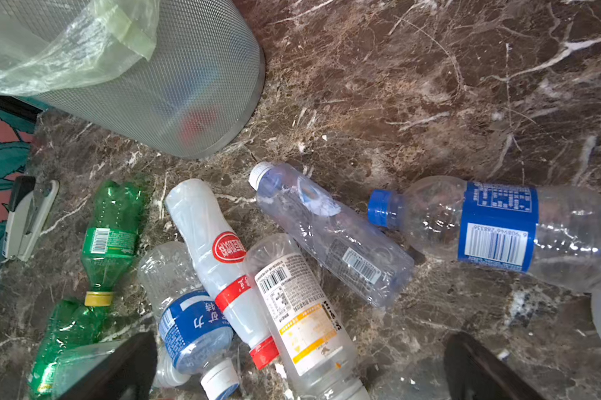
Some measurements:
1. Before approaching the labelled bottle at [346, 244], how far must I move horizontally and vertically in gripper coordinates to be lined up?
right by 42 millimetres, down by 62 millimetres
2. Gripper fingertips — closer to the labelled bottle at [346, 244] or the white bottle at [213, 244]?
the labelled bottle
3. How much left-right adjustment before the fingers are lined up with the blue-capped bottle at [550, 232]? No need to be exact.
right by 160 millimetres
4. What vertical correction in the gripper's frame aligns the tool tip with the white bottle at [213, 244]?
down by 102 millimetres
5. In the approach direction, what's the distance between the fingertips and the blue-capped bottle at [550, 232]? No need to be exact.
86 millimetres
